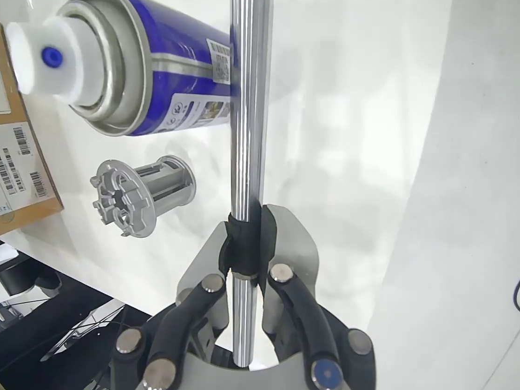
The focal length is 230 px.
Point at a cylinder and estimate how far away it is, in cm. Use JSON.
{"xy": [143, 194], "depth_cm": 14.6}
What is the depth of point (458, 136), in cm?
53.2
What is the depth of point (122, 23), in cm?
7.2
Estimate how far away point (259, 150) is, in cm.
10.0
